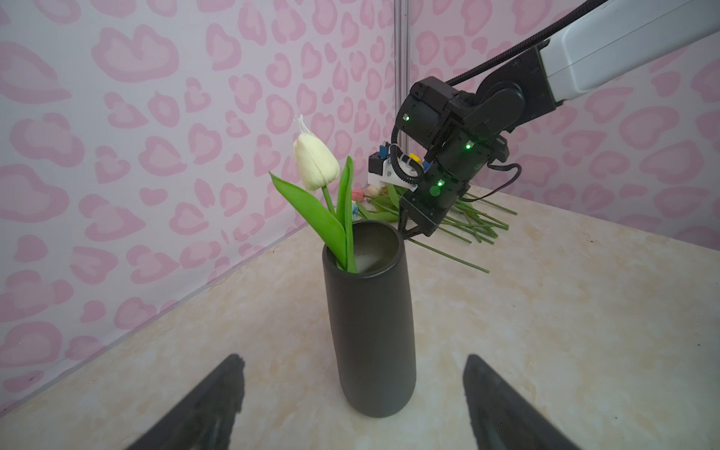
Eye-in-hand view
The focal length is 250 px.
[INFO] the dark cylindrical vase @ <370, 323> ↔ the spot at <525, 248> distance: 16 inches
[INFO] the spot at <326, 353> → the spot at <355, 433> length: 4 inches
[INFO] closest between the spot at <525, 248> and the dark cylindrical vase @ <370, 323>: the dark cylindrical vase @ <370, 323>
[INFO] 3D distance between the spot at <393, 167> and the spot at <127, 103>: 16 inches
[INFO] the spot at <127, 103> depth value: 15 inches
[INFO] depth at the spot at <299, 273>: 20 inches
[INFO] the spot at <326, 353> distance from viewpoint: 14 inches
